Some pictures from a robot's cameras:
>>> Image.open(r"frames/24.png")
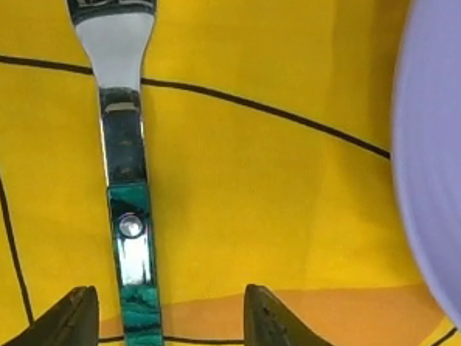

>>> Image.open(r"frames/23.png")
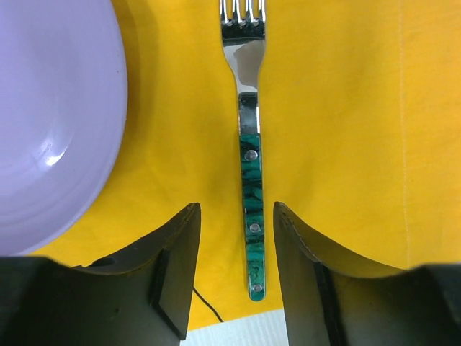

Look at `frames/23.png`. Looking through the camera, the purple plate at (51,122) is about 149mm away.
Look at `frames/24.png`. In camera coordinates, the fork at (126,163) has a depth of 165mm.
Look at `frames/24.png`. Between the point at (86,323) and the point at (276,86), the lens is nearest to the point at (86,323).
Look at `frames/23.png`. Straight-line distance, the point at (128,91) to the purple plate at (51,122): 45mm.
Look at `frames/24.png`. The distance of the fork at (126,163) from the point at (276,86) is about 46mm.
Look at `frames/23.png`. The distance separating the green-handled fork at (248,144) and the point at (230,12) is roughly 68mm.
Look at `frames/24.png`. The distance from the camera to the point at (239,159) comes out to 175mm.
